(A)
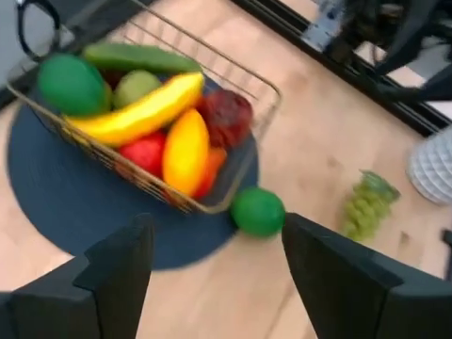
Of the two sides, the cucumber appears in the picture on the left.
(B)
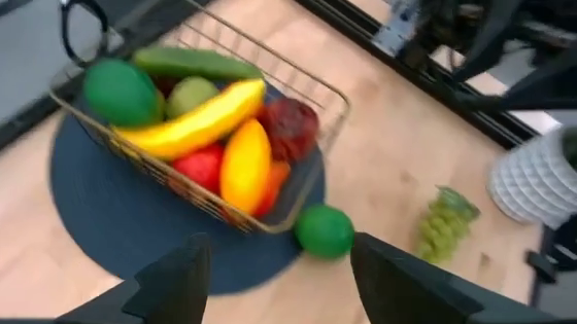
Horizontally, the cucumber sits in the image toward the left.
